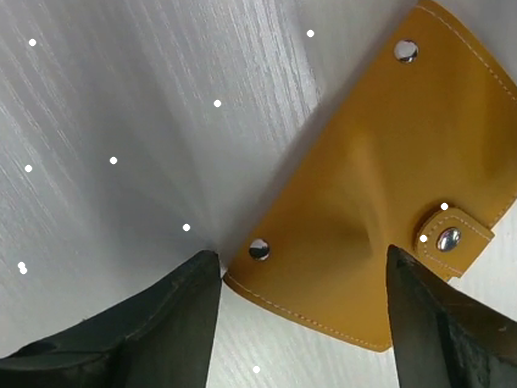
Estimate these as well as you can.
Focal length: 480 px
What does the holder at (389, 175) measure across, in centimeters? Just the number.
10.5

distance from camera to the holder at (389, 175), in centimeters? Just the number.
15.0

